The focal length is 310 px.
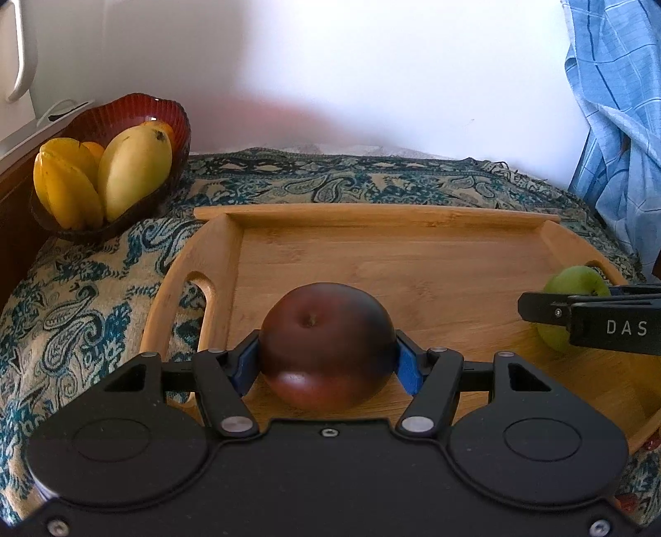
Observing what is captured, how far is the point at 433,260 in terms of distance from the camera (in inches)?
9.29

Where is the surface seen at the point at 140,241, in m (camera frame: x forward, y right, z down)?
(0.238, -0.169, -0.017)

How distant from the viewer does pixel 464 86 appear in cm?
44.1

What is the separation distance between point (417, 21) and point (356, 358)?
510 millimetres

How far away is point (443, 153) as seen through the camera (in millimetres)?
528

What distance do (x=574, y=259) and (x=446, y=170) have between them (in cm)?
24.3

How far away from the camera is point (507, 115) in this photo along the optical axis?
0.471 meters

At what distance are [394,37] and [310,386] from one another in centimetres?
50.3

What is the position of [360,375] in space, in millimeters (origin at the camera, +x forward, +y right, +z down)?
(115, 12, 45)

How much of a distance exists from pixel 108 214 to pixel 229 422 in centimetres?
29.5

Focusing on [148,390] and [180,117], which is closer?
[148,390]

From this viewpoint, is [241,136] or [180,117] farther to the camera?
[241,136]

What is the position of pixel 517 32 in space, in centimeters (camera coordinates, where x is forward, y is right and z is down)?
(35.6, 33.7, -41.0)

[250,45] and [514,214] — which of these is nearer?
[514,214]

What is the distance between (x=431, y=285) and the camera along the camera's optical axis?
21.5 centimetres

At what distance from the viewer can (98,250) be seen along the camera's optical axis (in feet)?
0.813

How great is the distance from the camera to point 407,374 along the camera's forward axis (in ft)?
0.367

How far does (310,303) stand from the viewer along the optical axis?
12.9 cm

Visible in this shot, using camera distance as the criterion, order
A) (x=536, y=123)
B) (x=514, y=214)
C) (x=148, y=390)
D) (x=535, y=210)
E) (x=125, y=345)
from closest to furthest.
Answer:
(x=148, y=390)
(x=125, y=345)
(x=514, y=214)
(x=535, y=210)
(x=536, y=123)

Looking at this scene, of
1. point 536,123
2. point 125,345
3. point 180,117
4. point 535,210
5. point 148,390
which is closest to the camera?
point 148,390

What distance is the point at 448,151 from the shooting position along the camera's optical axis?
0.525 m

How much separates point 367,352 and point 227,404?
0.208 ft

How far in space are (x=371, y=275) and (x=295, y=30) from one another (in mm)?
407
